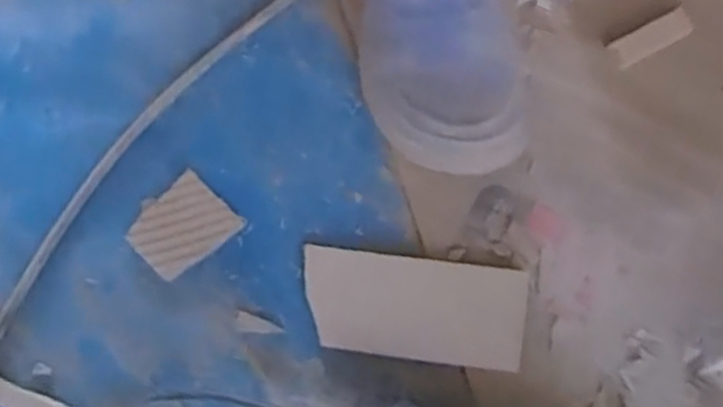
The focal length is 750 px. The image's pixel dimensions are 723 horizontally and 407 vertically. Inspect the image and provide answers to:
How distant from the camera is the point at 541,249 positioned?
1.755ft

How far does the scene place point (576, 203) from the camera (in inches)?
21.25

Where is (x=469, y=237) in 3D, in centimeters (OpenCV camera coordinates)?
(7.8, 2.5, 54.0)

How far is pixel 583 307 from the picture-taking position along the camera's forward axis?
0.520 m

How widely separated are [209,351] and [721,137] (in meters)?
0.398

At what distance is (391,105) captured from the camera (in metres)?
0.521

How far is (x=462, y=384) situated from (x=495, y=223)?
0.380 feet

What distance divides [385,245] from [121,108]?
23.8cm

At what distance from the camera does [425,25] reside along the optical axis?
1.654 feet

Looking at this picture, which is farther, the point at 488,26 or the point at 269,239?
the point at 269,239

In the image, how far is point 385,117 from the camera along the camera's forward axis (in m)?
0.528

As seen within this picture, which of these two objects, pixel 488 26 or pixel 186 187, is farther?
pixel 186 187

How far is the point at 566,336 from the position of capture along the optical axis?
1.698ft

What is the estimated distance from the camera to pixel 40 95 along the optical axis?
0.599m

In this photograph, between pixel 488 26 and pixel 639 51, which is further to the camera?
pixel 639 51

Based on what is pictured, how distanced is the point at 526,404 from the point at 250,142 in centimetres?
27.9

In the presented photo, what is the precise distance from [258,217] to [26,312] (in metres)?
0.183

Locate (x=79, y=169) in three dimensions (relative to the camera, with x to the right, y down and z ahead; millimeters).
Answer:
(-218, -27, 579)

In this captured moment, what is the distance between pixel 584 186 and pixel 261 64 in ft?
0.867

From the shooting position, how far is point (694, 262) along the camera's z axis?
1.679 feet

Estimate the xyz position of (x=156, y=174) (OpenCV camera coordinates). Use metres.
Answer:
(-0.157, -0.023, 0.572)
